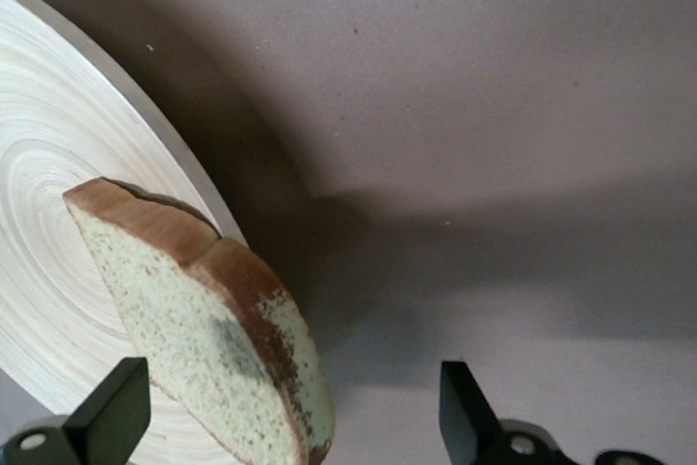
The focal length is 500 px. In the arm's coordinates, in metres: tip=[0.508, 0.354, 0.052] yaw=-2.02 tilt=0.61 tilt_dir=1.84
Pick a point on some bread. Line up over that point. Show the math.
Bread: at (206, 322)
Going straight down, the gripper lands at: (298, 371)
Offset right in the picture ≈ -0.031 m
Offset up in the picture ≈ 0.014 m
Picture right, in the arm's axes = (cos(yaw), sin(yaw)) = (cos(-2.02), sin(-2.02)) = (-0.434, -0.901)
Picture up, in the arm's axes = (-sin(yaw), cos(yaw)) = (0.901, -0.434)
Move = offset right · picture right + offset up · picture up = -0.031 · (-0.434, -0.901) + 0.014 · (0.901, -0.434) = (0.026, 0.022) m
Target = tip + move = (0.508, 0.354) + (0.026, 0.022) = (0.534, 0.376) m
Length of the move = √(0.026² + 0.022²) = 0.034 m
Lined up already (within 0.02 m)? 0.034 ≥ 0.02, so no
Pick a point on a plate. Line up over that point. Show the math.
Plate: at (9, 203)
Going straight down, the gripper lands at: (298, 371)
Offset right in the picture ≈ -0.213 m
Offset up in the picture ≈ -0.009 m, ignoring height (the point only appears above the landing spot because of the viewpoint)
Picture right, in the arm's axes = (cos(yaw), sin(yaw)) = (cos(-2.02), sin(-2.02)) = (-0.434, -0.901)
Picture up, in the arm's axes = (-sin(yaw), cos(yaw)) = (0.901, -0.434)
Move = offset right · picture right + offset up · picture up = -0.213 · (-0.434, -0.901) + (-0.009) · (0.901, -0.434) = (0.084, 0.196) m
Target = tip + move = (0.508, 0.354) + (0.084, 0.196) = (0.592, 0.550) m
Length of the move = √(0.084² + 0.196²) = 0.213 m
Lined up already (within 0.02 m)? 0.213 ≥ 0.02, so no
